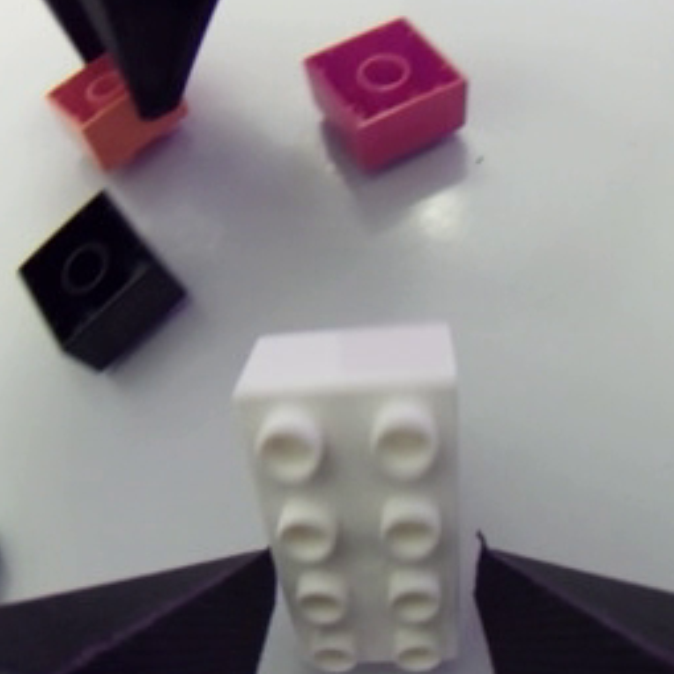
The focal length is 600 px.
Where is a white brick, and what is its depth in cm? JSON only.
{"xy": [344, 503], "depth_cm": 10.6}
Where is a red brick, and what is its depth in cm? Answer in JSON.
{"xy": [387, 91], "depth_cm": 13.5}
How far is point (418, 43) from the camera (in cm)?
13.7
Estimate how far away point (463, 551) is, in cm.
12.9
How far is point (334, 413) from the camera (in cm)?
9.9
